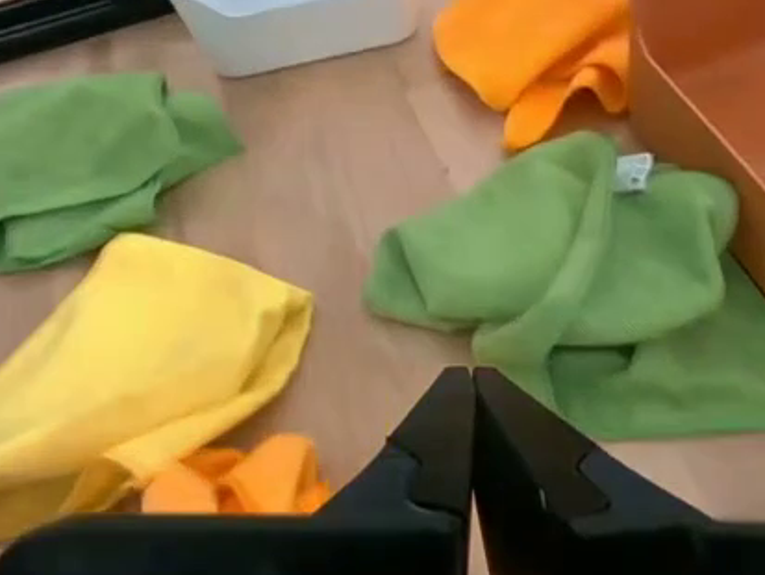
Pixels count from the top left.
Operator: So in this frame, is the gripper off to the left or the right of the orange towel at (x=223, y=483)?
1) right
2) left
Robot: 1
Operator: In comparison with the green towel at (x=623, y=318), is the small white plastic bin at (x=280, y=6) positioned left or right in the photo?
1) left
2) right
Robot: 1
Operator: Hey, in this wrist-cam shot, is the orange towel at (x=223, y=483) down or up from the green towel at (x=623, y=318)?
1) down
2) up
Robot: 1
Operator: From the camera's point of view, does the small white plastic bin at (x=280, y=6) need to move closer or farther to get to the orange towel at (x=223, y=483)?
1) farther
2) closer
Robot: 2
